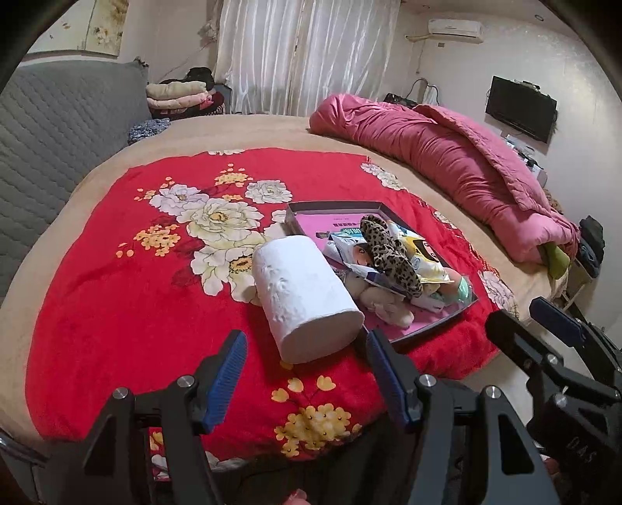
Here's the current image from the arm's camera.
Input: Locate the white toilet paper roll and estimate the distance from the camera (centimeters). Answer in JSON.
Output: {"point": [307, 297], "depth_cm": 21.8}
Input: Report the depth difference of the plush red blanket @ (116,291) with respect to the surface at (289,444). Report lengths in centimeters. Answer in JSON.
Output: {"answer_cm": 5.6}
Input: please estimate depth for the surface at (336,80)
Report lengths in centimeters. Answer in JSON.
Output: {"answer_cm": 227.7}
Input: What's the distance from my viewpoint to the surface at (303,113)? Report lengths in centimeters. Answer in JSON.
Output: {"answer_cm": 248.8}
